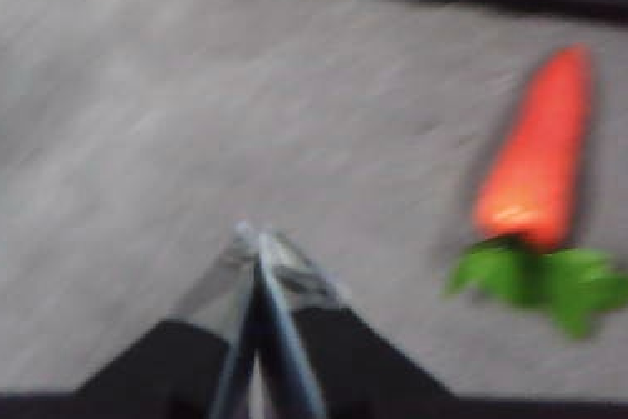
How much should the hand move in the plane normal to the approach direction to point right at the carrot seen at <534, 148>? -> It's 13.9 centimeters right and 8.5 centimeters down in the gripper's frame.
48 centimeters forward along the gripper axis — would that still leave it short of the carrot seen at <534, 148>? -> no
